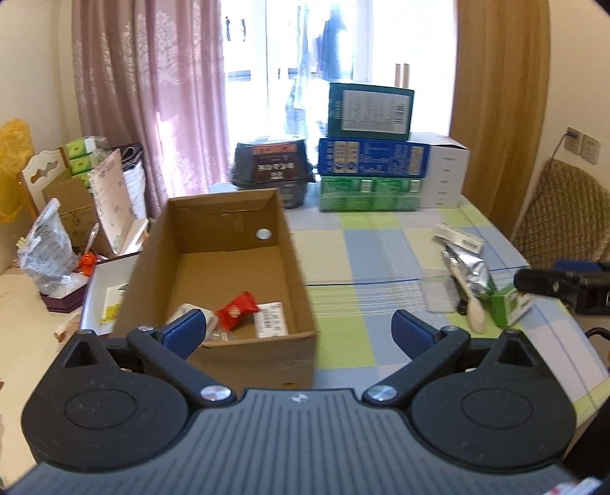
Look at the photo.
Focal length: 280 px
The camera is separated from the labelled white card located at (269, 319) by 38.1 cm.
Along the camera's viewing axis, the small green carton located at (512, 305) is 36.1 cm out.
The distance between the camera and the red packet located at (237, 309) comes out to 39.1 cm.
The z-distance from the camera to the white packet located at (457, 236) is 54.0 cm.
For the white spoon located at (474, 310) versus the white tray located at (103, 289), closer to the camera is the white spoon.
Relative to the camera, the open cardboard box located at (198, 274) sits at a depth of 49.1 cm.
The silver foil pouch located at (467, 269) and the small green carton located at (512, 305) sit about 12.1 cm from each other.
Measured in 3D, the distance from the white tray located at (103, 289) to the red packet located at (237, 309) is 67.8 cm.
